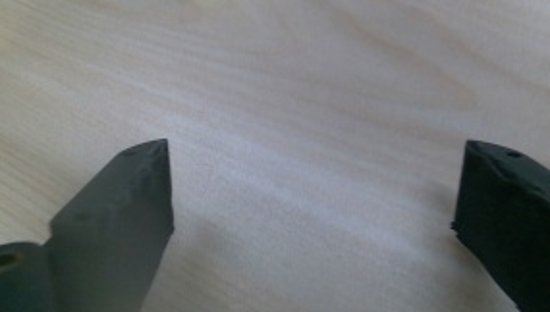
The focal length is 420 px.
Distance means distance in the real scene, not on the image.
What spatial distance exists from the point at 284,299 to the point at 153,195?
0.04 metres

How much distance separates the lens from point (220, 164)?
0.12 meters

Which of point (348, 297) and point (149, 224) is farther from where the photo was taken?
point (348, 297)

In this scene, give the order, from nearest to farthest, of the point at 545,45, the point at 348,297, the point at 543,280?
the point at 543,280 < the point at 348,297 < the point at 545,45

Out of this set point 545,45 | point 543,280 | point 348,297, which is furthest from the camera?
point 545,45

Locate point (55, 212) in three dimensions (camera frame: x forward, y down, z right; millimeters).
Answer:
(121, 16, -63)

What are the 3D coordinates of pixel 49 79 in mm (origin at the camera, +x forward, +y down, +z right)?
(143, -26, -77)

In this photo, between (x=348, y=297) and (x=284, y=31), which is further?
(x=284, y=31)

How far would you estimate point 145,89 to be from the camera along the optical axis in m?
0.14

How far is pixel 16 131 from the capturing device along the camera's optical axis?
0.14 meters

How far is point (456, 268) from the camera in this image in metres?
0.10

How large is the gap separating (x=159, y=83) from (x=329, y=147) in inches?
2.34

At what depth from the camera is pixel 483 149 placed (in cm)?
8.1

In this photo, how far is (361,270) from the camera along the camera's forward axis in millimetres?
105

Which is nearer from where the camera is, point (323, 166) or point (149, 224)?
point (149, 224)

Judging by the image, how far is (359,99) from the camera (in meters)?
0.13

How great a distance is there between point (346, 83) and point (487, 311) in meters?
0.07

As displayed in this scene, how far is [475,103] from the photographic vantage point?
0.12 m

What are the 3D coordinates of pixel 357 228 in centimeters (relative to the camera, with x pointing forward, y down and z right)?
(11.0, 1.9, 2.2)

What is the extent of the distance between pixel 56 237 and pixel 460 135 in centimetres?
10.2

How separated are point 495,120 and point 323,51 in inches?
2.18

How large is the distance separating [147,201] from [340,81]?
7.3 cm

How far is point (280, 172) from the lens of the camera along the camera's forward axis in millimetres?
119
